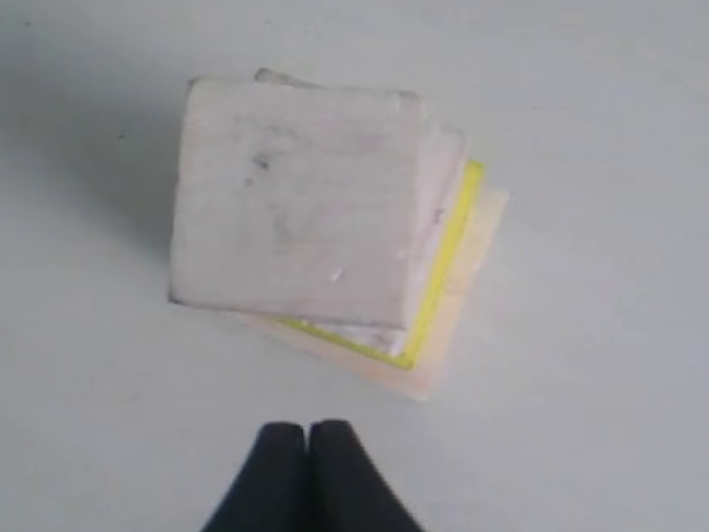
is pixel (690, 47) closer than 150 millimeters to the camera No.
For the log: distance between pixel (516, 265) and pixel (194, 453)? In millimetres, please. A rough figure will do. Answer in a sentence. The segment joining pixel (516, 265) and pixel (194, 453) has a length of 166 millimeters.
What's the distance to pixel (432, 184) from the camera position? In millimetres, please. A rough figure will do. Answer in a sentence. The distance between the lens and pixel (432, 184) is 166 millimeters.
